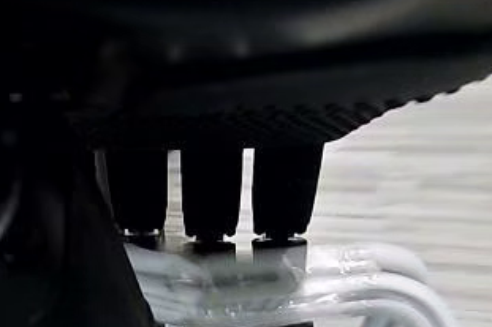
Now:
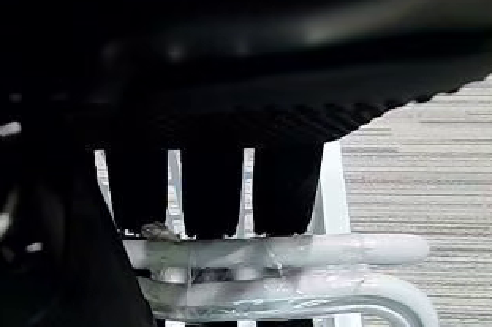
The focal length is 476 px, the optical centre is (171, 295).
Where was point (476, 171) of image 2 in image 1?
out of view
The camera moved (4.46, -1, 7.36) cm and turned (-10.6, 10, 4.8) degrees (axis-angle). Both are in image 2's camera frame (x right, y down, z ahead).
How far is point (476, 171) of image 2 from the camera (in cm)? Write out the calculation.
Same point in image 1: out of view, so can't triangulate
Depth ≈ 95.7 cm
